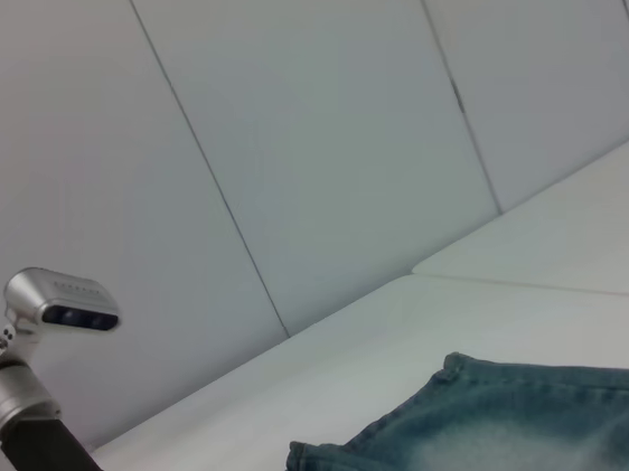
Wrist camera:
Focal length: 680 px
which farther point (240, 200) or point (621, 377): Point (240, 200).
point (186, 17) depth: 872 mm.
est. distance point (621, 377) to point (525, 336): 154 mm.
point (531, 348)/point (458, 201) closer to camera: Point (531, 348).
